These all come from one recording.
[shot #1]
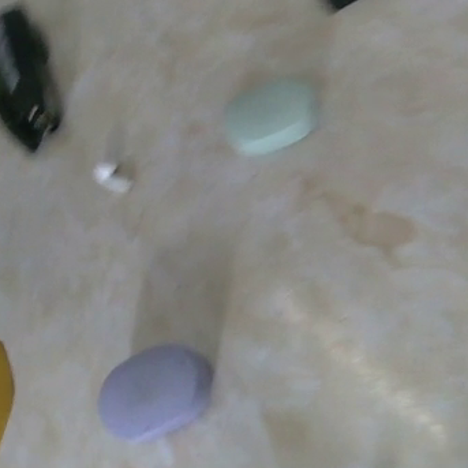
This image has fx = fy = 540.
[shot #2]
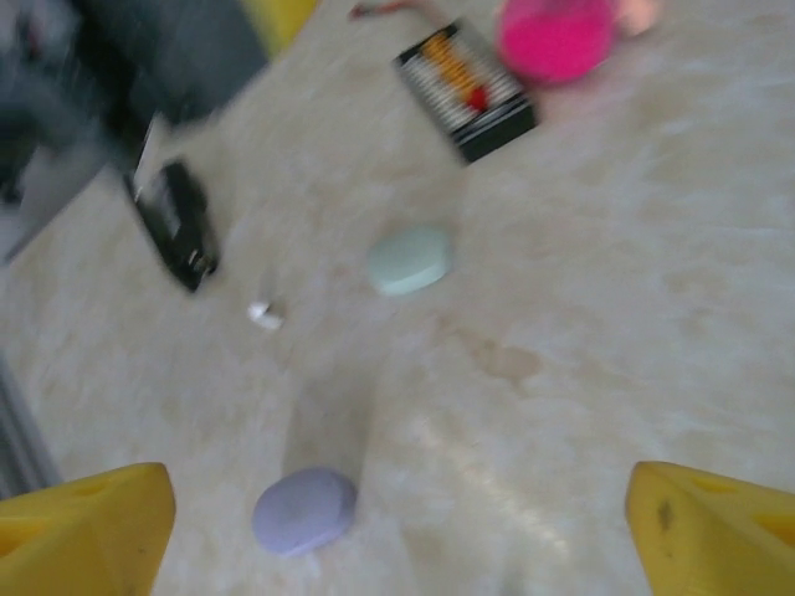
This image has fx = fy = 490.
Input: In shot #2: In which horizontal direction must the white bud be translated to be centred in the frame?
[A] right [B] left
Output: [A] right
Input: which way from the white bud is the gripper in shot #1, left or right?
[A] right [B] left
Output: [A] right
